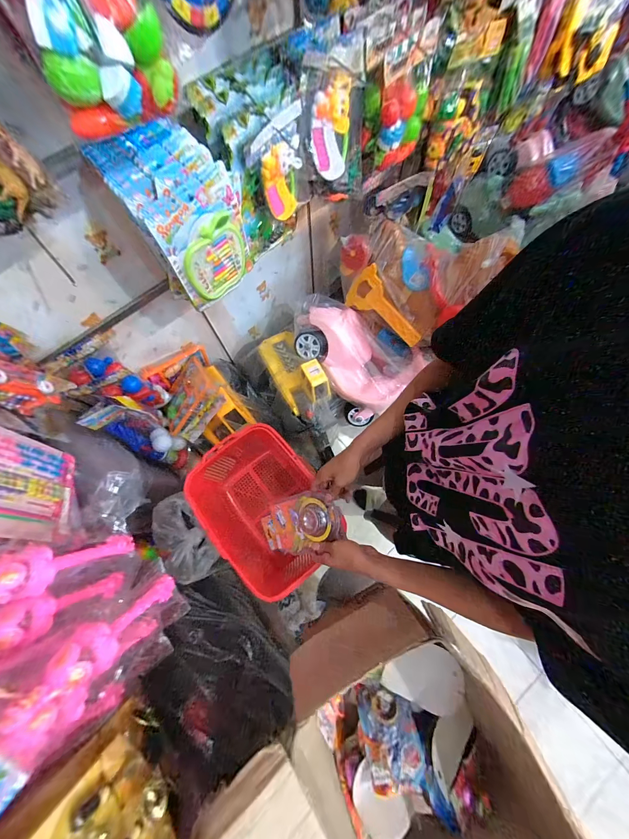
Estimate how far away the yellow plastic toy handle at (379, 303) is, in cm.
131.1
